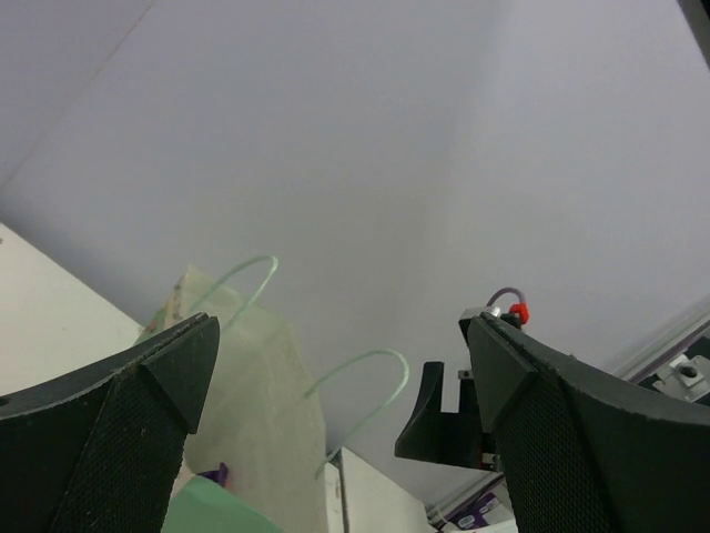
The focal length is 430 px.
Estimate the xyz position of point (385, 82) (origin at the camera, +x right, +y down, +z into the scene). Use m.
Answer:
(0.035, -0.282, 0.649)

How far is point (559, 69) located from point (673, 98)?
0.216m

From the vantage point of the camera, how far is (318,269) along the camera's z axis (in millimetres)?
750

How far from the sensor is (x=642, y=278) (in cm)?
83.8

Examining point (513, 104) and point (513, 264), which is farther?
point (513, 264)

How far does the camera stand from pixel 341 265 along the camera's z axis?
752 mm

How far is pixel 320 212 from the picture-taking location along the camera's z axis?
0.713 metres

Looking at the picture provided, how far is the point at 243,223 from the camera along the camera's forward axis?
0.704 m

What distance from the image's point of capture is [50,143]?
0.624 m

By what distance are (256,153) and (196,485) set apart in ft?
1.741

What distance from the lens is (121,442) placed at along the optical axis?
0.303 ft

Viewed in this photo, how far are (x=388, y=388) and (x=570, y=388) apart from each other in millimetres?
808

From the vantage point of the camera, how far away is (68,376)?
0.092 m

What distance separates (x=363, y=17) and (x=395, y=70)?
8.5 cm

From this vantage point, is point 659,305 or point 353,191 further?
point 659,305

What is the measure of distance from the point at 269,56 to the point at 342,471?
2.450 feet

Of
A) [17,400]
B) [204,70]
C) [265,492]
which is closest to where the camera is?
[17,400]

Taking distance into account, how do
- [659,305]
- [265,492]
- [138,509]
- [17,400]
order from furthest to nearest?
[659,305] > [265,492] > [138,509] > [17,400]

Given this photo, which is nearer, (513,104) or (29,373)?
(29,373)

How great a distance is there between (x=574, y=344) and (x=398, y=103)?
1.956ft

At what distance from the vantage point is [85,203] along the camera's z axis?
0.661 m

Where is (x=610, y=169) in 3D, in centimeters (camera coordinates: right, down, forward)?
(43.2, -17.5, 74.5)

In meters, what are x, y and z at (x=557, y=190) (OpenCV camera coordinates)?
(0.339, -0.138, 0.747)
